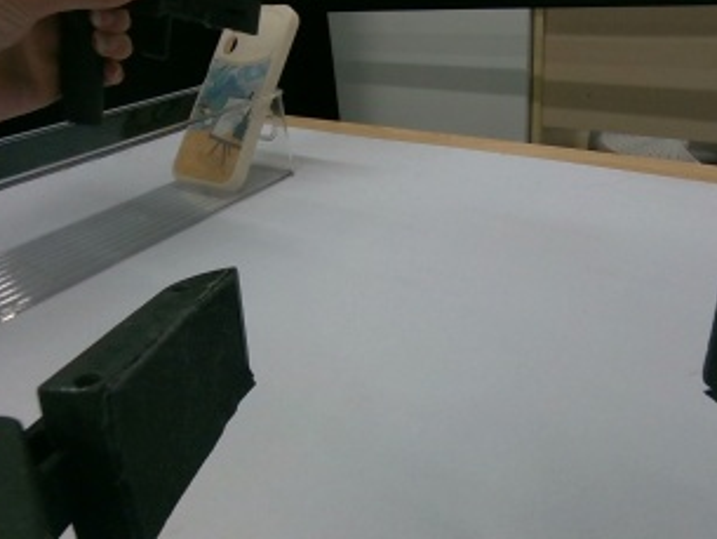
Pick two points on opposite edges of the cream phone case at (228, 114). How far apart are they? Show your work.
True span ~ 16.7 cm
Edges: (205, 183), (266, 5)
Apparent span = sqrt((266 - 205)**2 + (183 - 5)**2) = 188 px
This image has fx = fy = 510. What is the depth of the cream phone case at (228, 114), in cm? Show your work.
Depth = focal length * true span / apparent span = 510 * 16.7 / 188 = 45.3 cm
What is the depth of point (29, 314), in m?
0.293
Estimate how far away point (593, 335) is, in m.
0.244
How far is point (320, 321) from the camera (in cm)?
26.8
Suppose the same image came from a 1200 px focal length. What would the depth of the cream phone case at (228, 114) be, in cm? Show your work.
Depth = focal length * true span / apparent span = 1200 * 16.7 / 188 = 106.6 cm
